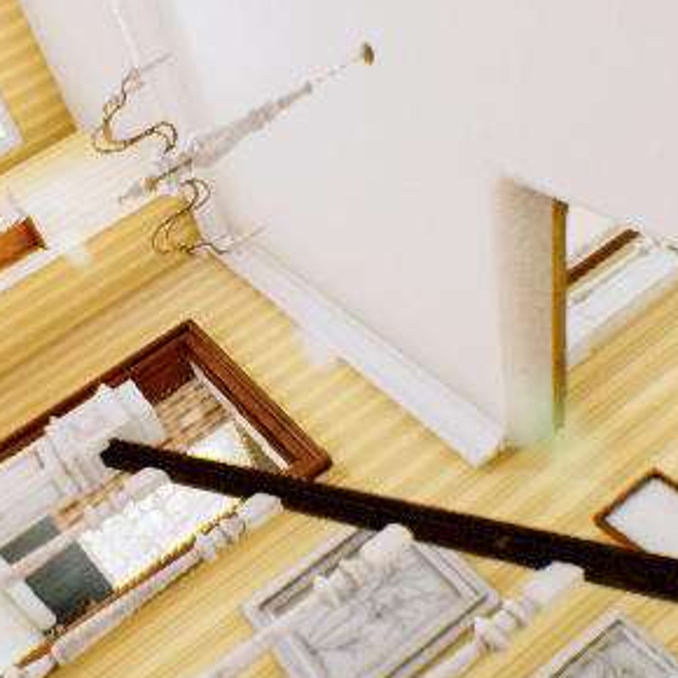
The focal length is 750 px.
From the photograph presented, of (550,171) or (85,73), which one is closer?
(550,171)

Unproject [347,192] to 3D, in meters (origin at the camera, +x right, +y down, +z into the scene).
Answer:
(0.02, -0.79, 4.07)

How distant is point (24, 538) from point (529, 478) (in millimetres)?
4454

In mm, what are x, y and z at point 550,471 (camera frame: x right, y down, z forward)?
(1025, 660, 4220)

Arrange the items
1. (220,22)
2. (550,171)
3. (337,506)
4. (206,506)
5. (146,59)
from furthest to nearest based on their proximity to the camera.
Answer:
(206,506) > (146,59) > (220,22) > (550,171) > (337,506)

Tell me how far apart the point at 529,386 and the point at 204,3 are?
2682 mm

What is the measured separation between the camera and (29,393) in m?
5.21

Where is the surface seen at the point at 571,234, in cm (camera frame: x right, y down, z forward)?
(235, -113, 857)

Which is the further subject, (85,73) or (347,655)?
(85,73)

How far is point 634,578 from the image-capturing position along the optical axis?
2.04 meters

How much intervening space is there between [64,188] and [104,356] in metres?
1.58

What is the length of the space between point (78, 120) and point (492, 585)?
5.07 metres

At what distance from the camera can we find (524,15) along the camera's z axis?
2.47m

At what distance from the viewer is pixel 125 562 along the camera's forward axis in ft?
24.7

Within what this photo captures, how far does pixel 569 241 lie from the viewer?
8668 millimetres

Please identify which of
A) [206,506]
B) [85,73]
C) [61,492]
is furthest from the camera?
[206,506]

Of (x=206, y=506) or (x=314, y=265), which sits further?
(x=206, y=506)

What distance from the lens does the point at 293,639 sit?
3732mm

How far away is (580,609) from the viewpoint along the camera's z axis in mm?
3728

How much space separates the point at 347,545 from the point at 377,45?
245 centimetres

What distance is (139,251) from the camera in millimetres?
5631

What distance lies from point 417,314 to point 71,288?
2687 mm

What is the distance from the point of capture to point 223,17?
3.98 m
